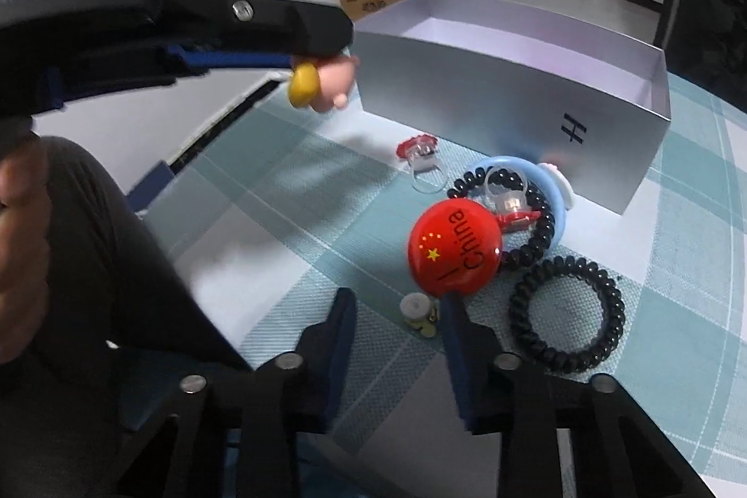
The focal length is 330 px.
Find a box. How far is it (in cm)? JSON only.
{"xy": [501, 78], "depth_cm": 13.8}
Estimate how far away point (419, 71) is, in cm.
16.6
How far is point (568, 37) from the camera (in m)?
0.178
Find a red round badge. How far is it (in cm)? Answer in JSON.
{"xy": [454, 243], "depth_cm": 12.7}
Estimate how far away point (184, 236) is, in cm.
17.0
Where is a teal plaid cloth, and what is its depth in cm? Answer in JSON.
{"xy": [304, 200], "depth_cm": 17.5}
